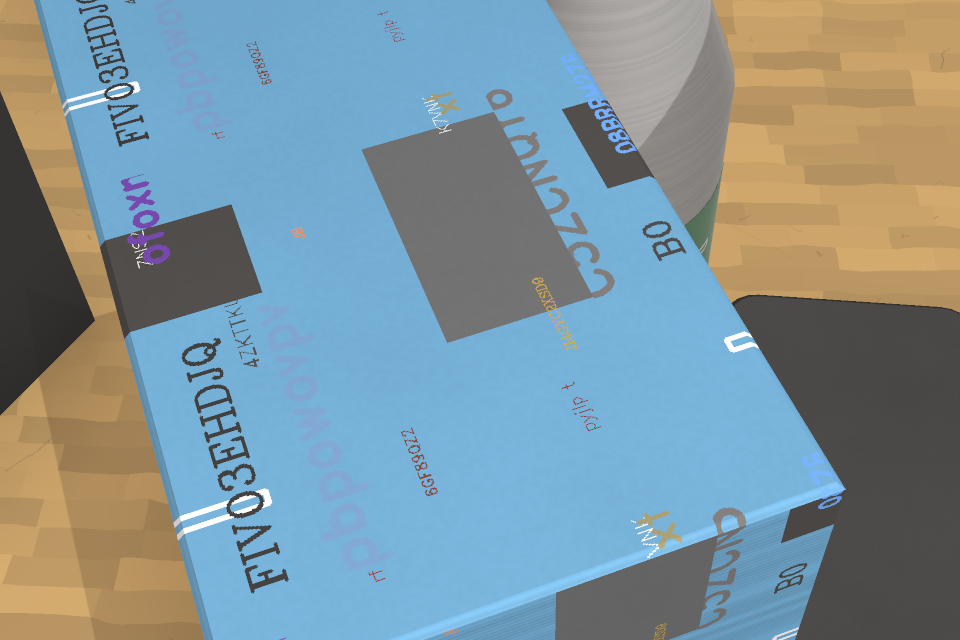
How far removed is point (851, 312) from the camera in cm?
41.1

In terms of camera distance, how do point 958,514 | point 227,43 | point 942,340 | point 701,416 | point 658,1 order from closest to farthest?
point 701,416 < point 227,43 < point 658,1 < point 958,514 < point 942,340

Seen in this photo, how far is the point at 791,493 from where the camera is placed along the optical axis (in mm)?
135

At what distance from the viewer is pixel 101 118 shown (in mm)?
170

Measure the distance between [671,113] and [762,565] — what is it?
0.140m

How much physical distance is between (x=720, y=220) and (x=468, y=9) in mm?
277

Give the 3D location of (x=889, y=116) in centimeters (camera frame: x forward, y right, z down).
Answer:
(47.1, 13.7, -6.8)

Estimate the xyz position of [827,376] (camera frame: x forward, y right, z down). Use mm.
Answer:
(398, 98, 16)

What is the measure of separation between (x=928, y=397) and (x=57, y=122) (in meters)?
0.298

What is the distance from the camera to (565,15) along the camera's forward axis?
254 millimetres

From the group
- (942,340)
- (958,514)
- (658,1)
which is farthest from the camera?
(942,340)

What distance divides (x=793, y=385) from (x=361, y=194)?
0.259 metres

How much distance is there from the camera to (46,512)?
0.389 m

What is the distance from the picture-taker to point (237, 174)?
163mm

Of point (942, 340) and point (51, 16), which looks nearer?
point (51, 16)

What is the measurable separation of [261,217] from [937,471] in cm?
26.9

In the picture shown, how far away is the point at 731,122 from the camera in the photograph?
47.2 centimetres

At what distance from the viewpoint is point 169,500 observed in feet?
0.452

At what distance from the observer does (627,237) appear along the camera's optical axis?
0.510 ft

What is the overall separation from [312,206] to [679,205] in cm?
14.0

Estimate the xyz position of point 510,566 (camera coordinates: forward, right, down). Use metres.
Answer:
(0.132, 0.003, 0.023)

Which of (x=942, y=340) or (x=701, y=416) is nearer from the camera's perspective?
(x=701, y=416)
